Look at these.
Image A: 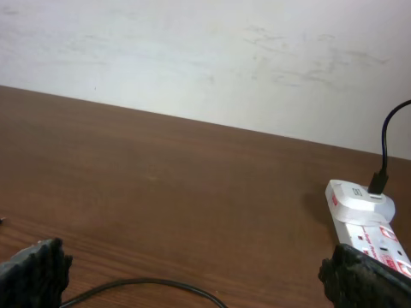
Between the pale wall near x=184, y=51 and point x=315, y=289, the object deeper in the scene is the pale wall near x=184, y=51.
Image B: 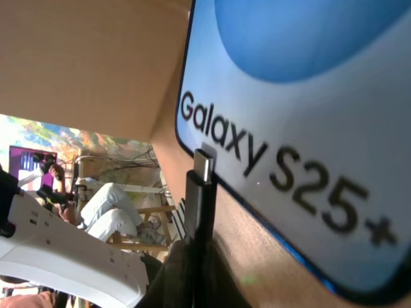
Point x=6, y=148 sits 228 cm from the camera.
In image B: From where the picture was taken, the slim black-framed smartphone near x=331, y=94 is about 4 cm away.
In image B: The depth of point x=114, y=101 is 78 cm.
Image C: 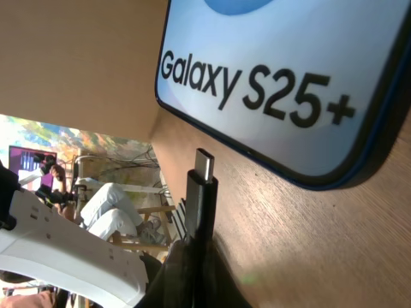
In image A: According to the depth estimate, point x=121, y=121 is 59 cm from the camera.
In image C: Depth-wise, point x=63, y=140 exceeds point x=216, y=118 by 249 cm.
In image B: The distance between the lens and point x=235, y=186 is 6 cm.
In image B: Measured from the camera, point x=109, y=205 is 183 cm away.
